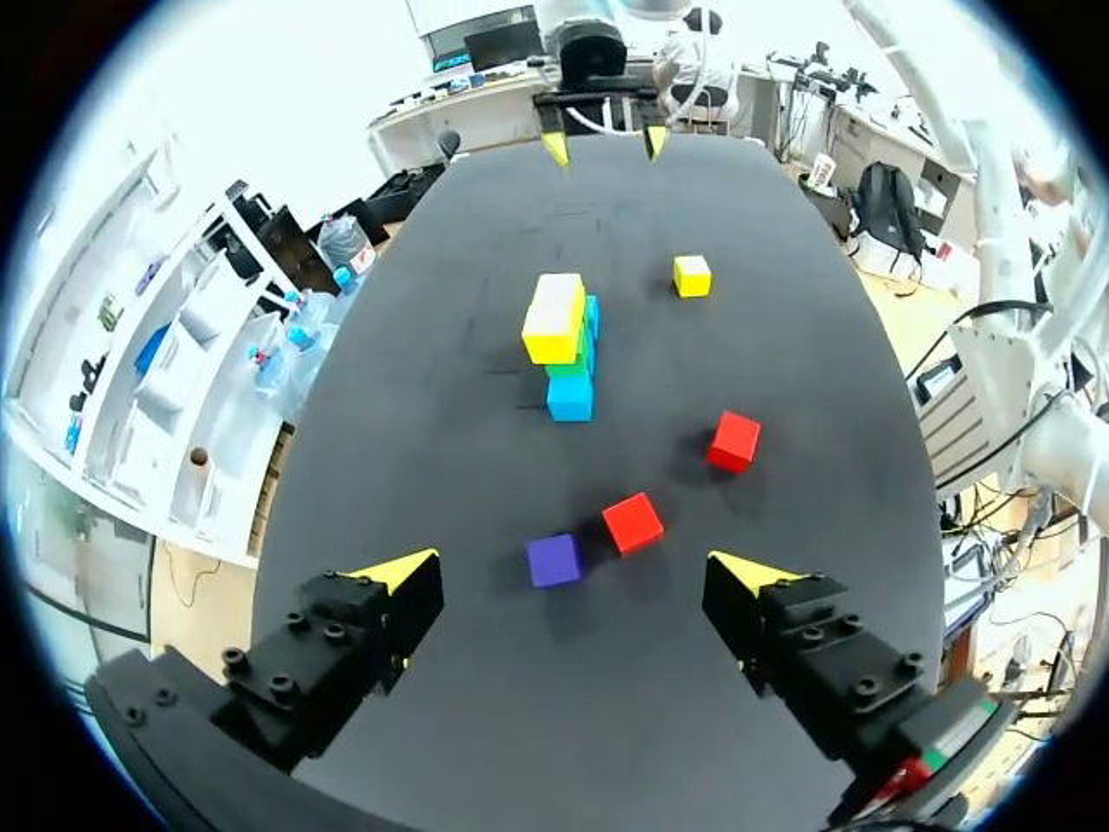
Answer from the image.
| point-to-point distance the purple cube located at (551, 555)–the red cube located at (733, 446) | 14.3 cm |
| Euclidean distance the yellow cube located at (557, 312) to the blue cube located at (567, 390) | 6.3 cm |
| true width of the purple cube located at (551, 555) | 3.1 cm |
